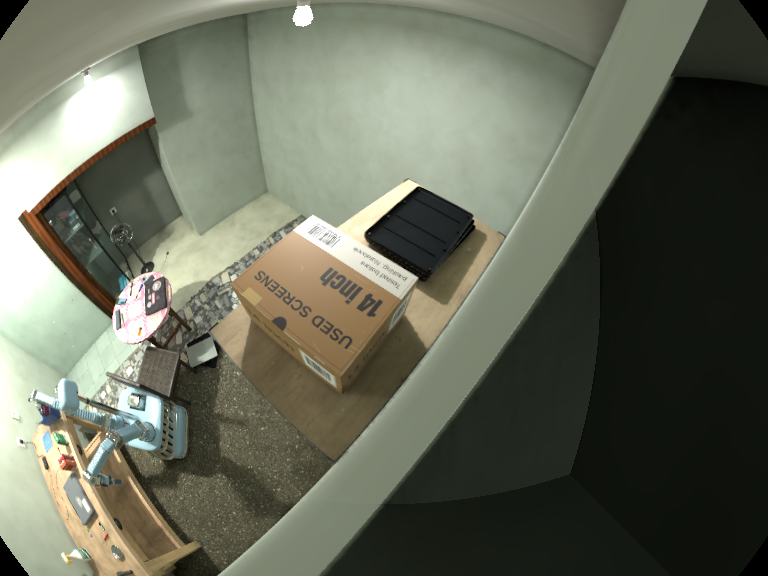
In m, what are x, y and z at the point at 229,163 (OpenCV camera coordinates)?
(-1.874, -1.510, 2.742)

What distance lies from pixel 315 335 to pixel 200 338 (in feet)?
8.269

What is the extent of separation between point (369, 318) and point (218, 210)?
11.355 feet

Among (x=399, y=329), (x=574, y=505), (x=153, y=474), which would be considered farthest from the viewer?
(x=153, y=474)

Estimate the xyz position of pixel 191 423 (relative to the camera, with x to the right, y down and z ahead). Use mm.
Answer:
(-1738, 1223, 1849)

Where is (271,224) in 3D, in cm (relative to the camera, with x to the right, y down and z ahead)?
(-142.6, -80.5, 323.1)

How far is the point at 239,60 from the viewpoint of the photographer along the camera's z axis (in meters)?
1.903

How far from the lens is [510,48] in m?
0.919

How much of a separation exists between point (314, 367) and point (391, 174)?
1.860 m

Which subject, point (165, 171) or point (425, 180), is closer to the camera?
point (425, 180)

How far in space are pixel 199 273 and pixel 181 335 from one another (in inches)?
30.99

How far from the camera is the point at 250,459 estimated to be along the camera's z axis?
1802mm

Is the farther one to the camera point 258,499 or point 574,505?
point 258,499

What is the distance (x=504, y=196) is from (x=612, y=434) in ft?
5.721

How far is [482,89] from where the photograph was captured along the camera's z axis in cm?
118.5

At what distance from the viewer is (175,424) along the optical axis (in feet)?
5.484

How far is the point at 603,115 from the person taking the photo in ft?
0.084

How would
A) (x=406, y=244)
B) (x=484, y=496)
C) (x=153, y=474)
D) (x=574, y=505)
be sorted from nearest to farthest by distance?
(x=574, y=505), (x=484, y=496), (x=406, y=244), (x=153, y=474)

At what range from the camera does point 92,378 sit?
5.709 ft

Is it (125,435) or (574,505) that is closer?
(574,505)

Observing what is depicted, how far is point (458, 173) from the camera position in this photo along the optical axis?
5.502ft

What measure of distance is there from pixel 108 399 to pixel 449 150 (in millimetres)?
3952

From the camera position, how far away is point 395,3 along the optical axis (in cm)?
92.5
